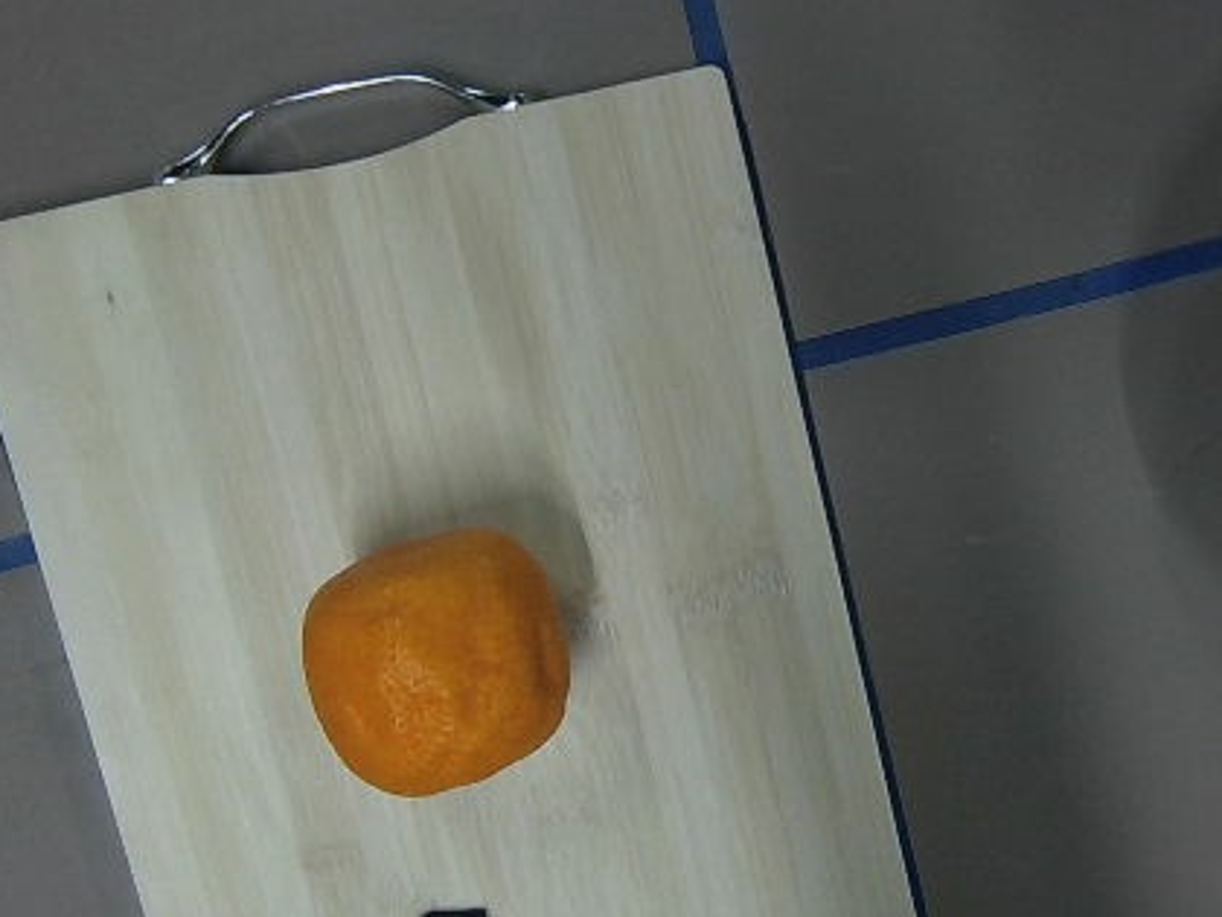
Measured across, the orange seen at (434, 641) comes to 2.8 in.
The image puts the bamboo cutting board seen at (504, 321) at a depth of 16.7 in.
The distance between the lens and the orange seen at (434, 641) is 14.3 in.
